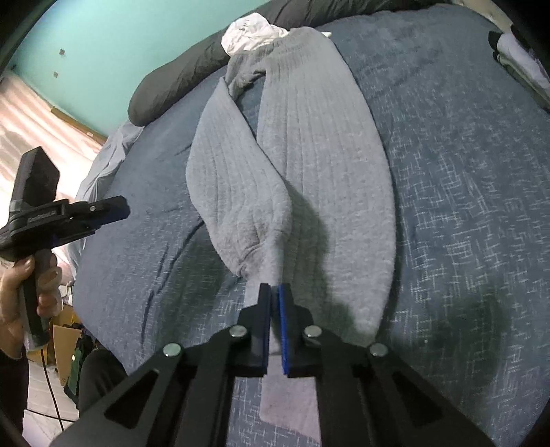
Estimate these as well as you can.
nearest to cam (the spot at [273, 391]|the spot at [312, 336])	The spot at [312, 336]
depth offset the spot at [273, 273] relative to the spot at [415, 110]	-1.5 in
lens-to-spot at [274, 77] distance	13.8 in
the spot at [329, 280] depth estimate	6.2 in
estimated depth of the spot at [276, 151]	9.7 in
